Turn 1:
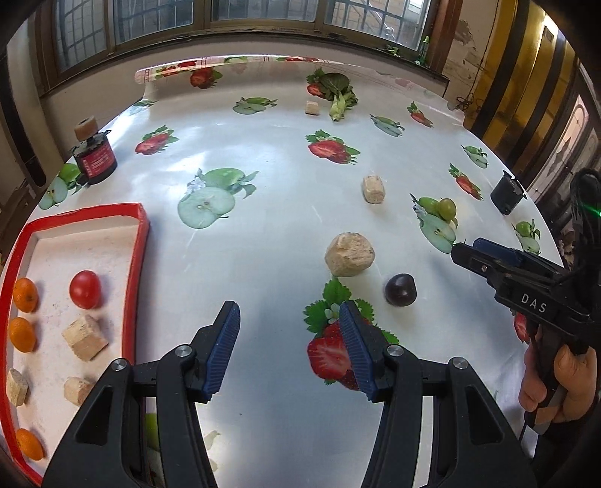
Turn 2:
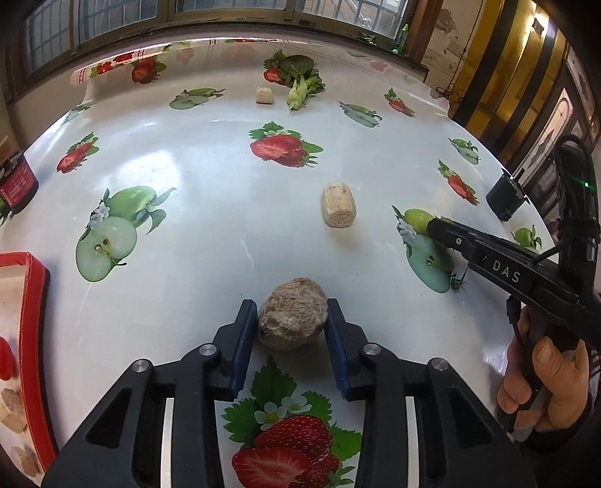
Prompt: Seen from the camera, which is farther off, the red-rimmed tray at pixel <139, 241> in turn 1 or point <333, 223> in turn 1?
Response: point <333, 223> in turn 1

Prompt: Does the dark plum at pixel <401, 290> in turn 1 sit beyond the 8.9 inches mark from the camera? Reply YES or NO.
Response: NO

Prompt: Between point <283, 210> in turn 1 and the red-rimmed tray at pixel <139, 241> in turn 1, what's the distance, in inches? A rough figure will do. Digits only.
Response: 5

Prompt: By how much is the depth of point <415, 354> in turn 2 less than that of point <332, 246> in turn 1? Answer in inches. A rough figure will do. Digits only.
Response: 2

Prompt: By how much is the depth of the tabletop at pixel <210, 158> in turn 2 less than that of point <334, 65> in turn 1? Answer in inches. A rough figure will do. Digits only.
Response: 7

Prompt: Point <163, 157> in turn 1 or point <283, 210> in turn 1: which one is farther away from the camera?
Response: point <163, 157> in turn 1

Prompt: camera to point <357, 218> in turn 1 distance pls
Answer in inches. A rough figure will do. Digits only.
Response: 9

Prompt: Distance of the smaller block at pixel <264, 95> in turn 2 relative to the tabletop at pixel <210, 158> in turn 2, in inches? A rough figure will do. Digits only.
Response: 6

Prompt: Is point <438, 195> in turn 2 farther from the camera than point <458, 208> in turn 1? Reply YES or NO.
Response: NO

